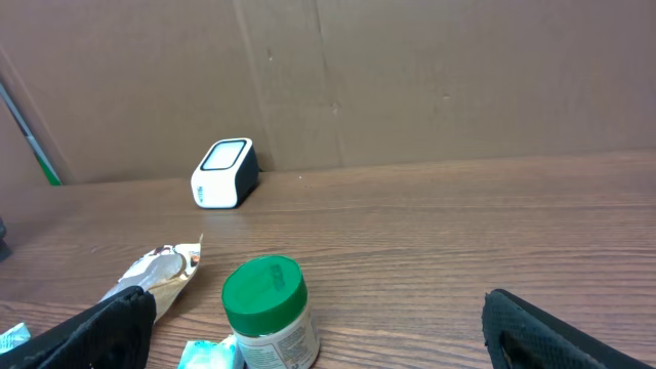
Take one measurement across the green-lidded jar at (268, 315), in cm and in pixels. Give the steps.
Actual size: about 6.0 cm
Edges: (231, 325), (309, 306)
Size in the image = sqrt((309 - 231)^2 + (325 - 306)^2) = 80 px
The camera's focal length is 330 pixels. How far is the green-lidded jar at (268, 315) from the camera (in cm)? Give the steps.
Distance = focal length * actual size / size in the image = 330 * 6.0 / 80 = 24.8 cm
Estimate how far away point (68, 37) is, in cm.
68.5
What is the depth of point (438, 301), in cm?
32.0
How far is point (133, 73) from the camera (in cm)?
68.4
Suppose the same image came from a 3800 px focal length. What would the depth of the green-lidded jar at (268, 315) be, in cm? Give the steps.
Distance = focal length * actual size / size in the image = 3800 * 6.0 / 80 = 285.0 cm
